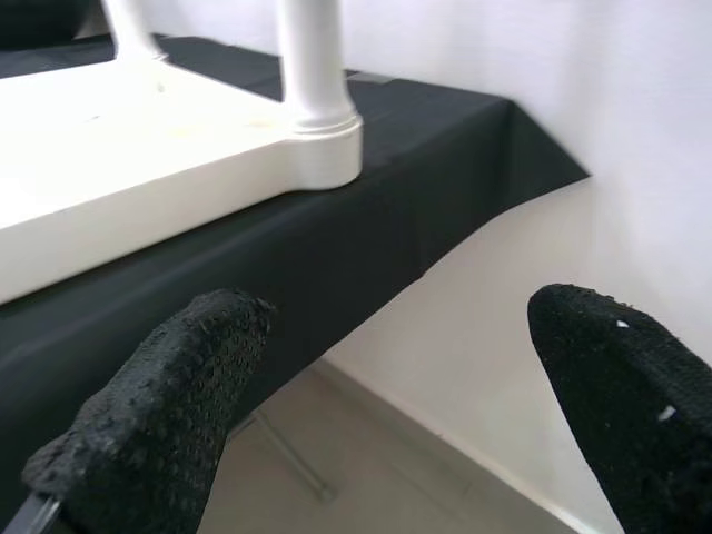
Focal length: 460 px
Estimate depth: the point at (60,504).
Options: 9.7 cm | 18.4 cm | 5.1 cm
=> 5.1 cm
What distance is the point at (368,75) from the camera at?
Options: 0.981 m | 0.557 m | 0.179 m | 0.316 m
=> 0.557 m
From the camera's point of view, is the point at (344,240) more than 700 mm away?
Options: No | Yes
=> No
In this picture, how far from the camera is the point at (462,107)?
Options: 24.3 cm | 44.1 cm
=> 44.1 cm
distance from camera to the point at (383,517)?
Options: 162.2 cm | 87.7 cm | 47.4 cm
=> 87.7 cm
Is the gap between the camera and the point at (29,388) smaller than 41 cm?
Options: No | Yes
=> Yes
